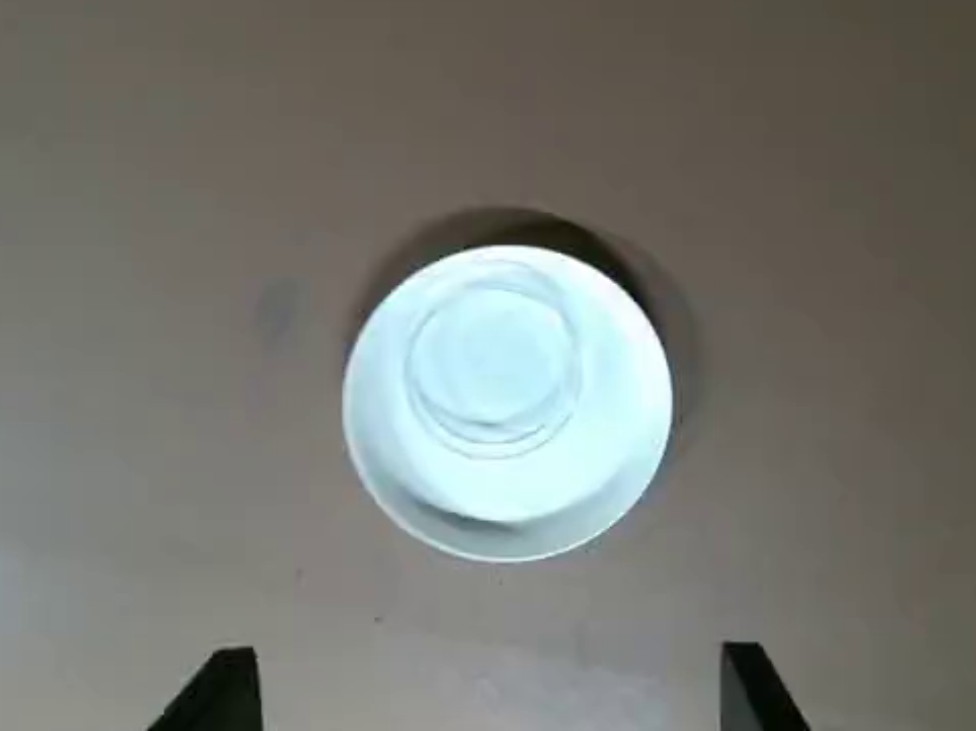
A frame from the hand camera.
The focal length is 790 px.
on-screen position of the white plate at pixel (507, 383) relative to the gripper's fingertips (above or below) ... Above.
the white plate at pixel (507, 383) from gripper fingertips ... 30.0 centimeters.
